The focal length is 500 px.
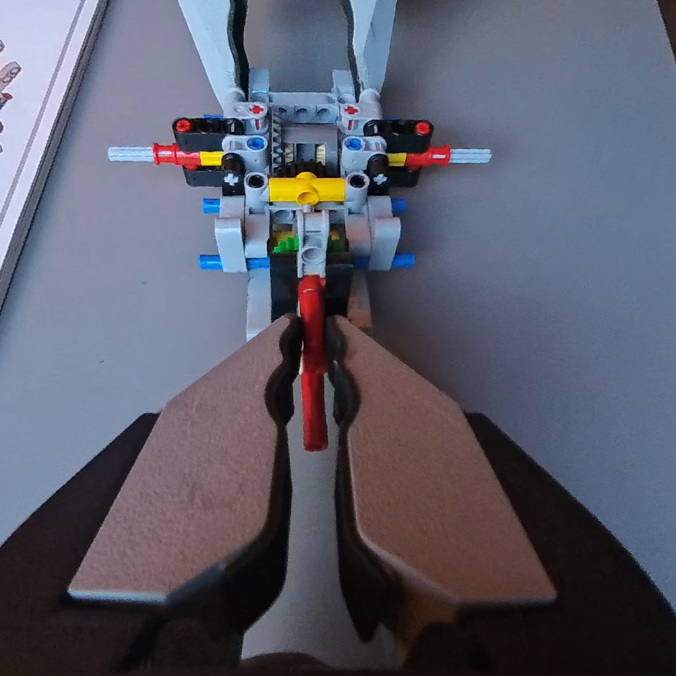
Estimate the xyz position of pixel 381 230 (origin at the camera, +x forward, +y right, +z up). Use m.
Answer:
(0.162, 0.013, 0.033)

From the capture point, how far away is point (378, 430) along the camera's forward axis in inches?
3.56

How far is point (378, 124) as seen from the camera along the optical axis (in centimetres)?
18.4

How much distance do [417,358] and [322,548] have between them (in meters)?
0.07

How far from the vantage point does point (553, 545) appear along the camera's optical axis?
0.231 ft

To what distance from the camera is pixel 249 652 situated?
0.473 feet

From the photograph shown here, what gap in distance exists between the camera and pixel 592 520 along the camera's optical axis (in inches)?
2.94

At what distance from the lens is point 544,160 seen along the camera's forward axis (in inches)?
8.49

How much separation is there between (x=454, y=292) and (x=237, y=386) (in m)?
0.11

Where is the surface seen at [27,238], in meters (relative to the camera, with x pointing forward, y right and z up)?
(0.199, -0.127, 0.039)

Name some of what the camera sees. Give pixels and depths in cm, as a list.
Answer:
- grey table (525, 223): 20.4 cm
- grey brick assembly (301, 185): 16.3 cm
- red axle (313, 364): 14.1 cm

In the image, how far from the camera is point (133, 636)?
57mm

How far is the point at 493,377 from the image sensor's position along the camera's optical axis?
17.8 cm
